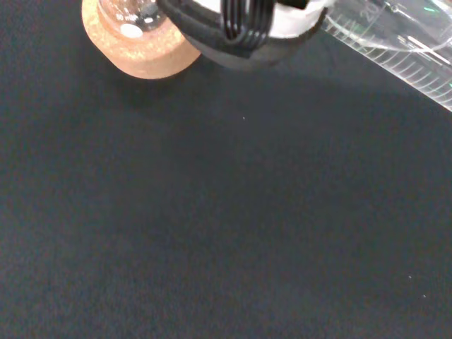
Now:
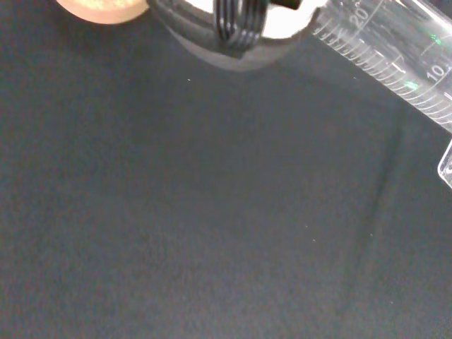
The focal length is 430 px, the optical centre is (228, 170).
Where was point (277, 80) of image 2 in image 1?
[344, 106]
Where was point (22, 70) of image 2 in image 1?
[85, 131]
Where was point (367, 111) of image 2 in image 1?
out of view
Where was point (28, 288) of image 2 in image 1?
out of view
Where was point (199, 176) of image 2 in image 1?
[262, 223]
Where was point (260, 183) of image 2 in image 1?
[338, 227]
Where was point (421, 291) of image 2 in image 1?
out of view
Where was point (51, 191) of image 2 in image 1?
[109, 248]
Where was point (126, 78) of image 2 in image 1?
[179, 126]
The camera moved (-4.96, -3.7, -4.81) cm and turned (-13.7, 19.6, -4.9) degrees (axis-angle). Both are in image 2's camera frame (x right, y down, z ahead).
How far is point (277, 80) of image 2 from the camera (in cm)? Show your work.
Match in image 1: (344, 106)
Lens distortion: small
With the camera's turn undone = (344, 106) rotated by (13.7, -19.6, 4.9) degrees = (206, 3)
Shift in y = 3 - 80 = -77 px
Pixels from centre = 3 - 170 = -167 px
Depth = (focal length * move down - pixels from centre * move ahead) / shift = (430 * (-3.7) - (-167) * (-4.81)) / (-77) = (-1591 - 803.27) / (-77) = -2394.27 / (-77) = 31.1 cm
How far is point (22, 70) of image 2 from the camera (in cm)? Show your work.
Match in image 1: (85, 131)
Lens distortion: small
With the camera's turn undone = (85, 131) rotated by (13.7, -19.6, 4.9) degrees = (-115, -22)
Shift in x = -115 - 22 = -137 px
Pixels from centre = -115 - 228 = -343 px
Depth = (focal length * move right - pixels from centre * move ahead) / shift = (430 * (-4.96) - (-343) * (-4.81)) / (-137) = (-2132.8 - 1649.83) / (-137) = -3782.63 / (-137) = 27.6 cm
